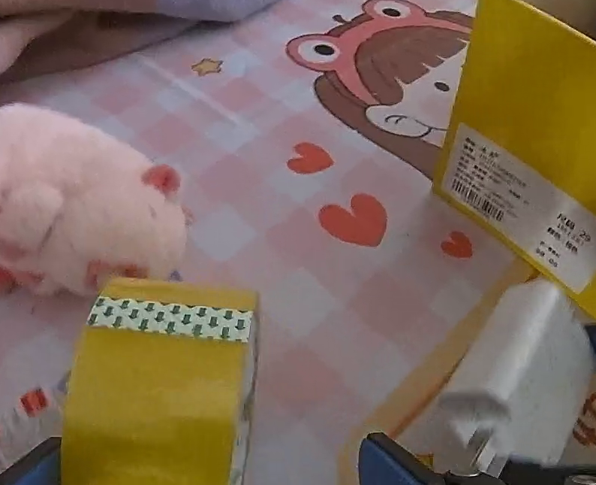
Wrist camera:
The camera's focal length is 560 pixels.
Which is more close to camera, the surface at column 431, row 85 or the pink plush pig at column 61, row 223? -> pink plush pig at column 61, row 223
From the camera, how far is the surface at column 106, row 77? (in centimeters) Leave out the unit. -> 34.6
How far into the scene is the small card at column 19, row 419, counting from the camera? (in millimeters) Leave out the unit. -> 185
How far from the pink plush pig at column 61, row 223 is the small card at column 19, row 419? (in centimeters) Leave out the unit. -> 7.7
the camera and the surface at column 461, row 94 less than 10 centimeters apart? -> no
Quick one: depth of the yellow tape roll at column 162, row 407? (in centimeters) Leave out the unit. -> 12.0
